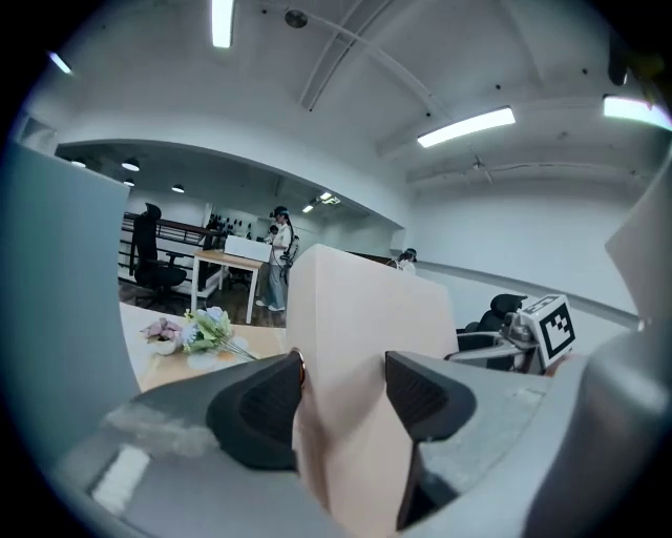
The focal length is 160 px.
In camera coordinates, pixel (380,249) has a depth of 4.06m.
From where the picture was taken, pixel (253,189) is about 5.05m away.
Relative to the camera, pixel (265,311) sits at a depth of 2.28m.
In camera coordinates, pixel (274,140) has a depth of 1.85m.
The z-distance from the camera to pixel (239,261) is 1.70m.
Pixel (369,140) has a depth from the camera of 2.49m.
